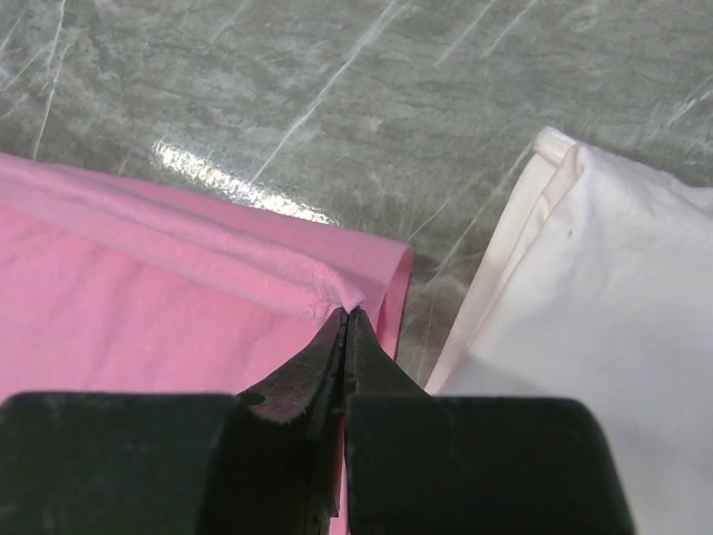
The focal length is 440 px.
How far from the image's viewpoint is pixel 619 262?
6.37 inches

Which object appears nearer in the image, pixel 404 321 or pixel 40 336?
pixel 404 321

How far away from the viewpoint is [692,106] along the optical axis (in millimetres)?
225

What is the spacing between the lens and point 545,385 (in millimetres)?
169

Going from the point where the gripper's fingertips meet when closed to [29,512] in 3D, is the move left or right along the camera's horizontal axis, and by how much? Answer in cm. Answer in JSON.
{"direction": "left", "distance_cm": 1.7}

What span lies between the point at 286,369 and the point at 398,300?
153 mm

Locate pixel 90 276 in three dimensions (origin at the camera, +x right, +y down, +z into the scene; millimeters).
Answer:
(-170, 7, 269)

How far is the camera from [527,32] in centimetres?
23.8

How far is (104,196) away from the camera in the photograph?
25.8cm

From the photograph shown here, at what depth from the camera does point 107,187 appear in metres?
0.26

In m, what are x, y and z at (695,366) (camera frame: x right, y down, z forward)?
(0.126, 0.039, 0.166)

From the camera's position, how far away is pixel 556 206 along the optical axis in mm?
163

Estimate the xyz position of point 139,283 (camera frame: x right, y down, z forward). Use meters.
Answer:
(-0.137, 0.011, 0.265)

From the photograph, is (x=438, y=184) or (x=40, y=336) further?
(x=40, y=336)

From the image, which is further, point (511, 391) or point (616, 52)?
point (616, 52)

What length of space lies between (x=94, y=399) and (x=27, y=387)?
31.4 centimetres

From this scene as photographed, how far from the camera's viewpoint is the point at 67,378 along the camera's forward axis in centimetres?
27.0

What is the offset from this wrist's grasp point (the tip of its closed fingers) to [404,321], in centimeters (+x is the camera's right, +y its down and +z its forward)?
(2.7, 1.3, 9.3)

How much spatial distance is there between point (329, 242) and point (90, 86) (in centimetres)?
18.8

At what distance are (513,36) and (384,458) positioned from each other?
263mm

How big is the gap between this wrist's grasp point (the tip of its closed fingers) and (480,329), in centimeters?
5.5

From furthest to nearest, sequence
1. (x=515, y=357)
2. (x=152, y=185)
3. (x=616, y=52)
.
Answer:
(x=152, y=185) → (x=616, y=52) → (x=515, y=357)

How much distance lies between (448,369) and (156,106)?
23.3 centimetres

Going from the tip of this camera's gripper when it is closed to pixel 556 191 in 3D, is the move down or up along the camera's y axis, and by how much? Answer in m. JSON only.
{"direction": "up", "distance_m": 0.048}

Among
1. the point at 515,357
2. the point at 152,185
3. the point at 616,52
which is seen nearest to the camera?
the point at 515,357

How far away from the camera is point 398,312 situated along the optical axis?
0.24m

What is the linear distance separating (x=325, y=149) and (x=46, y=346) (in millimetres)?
214
